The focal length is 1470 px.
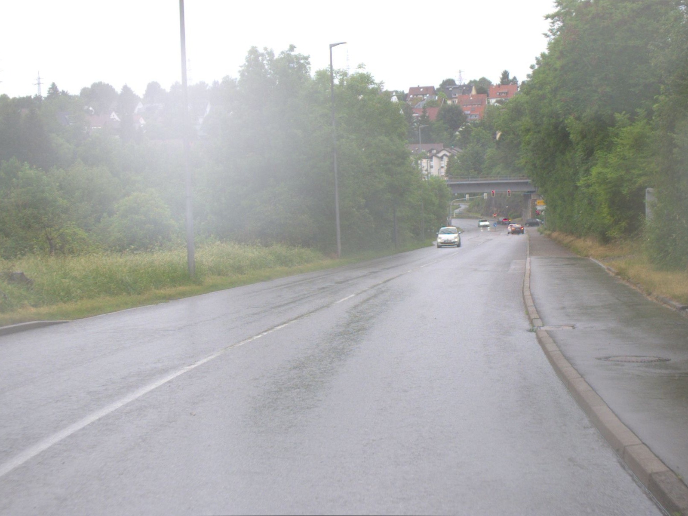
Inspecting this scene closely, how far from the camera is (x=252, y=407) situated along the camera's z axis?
40.5ft

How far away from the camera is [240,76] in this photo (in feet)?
227

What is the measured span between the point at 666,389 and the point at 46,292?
16471 millimetres

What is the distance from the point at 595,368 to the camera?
47.7 ft

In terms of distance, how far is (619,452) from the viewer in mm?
9957

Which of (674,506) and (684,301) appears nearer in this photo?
(674,506)

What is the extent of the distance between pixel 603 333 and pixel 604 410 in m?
7.84

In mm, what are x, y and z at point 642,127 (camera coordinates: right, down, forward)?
(10827, -4716, 53578)

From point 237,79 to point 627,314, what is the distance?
158 ft

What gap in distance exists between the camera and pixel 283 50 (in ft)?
228

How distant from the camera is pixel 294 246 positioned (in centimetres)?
5617

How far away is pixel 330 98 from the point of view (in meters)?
68.4

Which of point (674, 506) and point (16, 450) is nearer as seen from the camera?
point (674, 506)

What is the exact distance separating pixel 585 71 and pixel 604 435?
166ft

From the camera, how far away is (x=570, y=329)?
20649 millimetres

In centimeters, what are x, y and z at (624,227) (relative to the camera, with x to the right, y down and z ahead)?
(1100, -119, 5806)

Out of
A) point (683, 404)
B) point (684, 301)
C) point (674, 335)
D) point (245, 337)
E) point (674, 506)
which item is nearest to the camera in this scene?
point (674, 506)

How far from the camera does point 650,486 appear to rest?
8.49m

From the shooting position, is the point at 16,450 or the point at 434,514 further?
the point at 16,450

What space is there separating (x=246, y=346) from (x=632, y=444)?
9379 mm

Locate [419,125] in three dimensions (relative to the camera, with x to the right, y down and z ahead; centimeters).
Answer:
(406, -706, 7933)

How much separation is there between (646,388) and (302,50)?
56.5 m

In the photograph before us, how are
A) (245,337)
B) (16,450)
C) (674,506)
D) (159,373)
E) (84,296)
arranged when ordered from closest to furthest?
(674,506), (16,450), (159,373), (245,337), (84,296)
